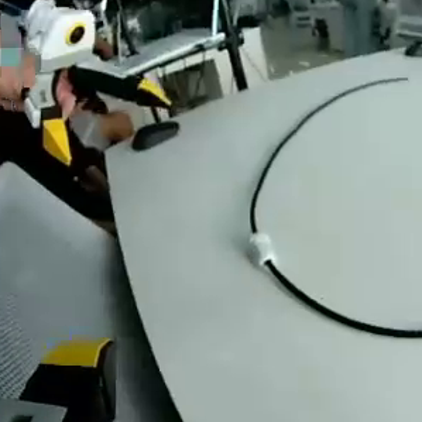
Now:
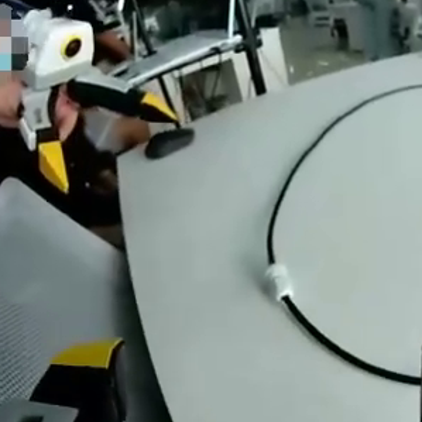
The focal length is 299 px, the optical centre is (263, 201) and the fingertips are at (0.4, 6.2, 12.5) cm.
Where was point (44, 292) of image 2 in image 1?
[39, 279]
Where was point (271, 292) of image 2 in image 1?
[254, 258]
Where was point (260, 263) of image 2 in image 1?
[244, 233]
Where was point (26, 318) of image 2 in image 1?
[21, 305]
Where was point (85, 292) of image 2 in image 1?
[80, 279]
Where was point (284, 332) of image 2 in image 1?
[268, 294]
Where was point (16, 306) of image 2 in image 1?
[12, 294]
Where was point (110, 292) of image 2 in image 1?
[105, 279]
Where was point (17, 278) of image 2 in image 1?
[13, 265]
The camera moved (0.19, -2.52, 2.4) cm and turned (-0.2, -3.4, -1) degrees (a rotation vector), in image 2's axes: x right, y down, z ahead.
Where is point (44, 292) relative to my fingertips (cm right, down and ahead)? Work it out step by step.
Match in image 1: (39, 279)
Lens distortion: too large to triangulate
Depth by eye ≈ 23.0 cm
Right of the camera ≈ -21.9 cm
Down from the camera ≈ 9.1 cm
From the fingertips = (right, down, depth) - fingertips = (-21.9, 9.1, 23.0) - (0.4, 6.2, 12.5) = (-22.3, 2.9, 10.5) cm
Between the fingers? no
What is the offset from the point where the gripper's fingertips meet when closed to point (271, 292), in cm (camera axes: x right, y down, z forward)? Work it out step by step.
Match in image 1: (254, 258)
Lens distortion: small
With the camera's turn undone = (254, 258) rotated by (0.2, 3.4, 1) degrees = (271, 257)
Disparity in y = 257 - 292 = -35 px
Pixels from centre = 257 - 201 = 56 px
Depth = (focal length * move down - pixels from centre * move ahead) / disparity = (299 * (-2.52) - 56 * 2.4) / (-35) = (-753.48 - 134.4) / (-35) = -887.88 / (-35) = 25.4 cm
Right of the camera ≈ 0.7 cm
Down from the camera ≈ 7.9 cm
From the fingertips = (right, down, depth) - fingertips = (0.7, 7.9, 25.4) - (0.4, 6.2, 12.5) = (0.3, 1.7, 12.9) cm
Between the fingers? no
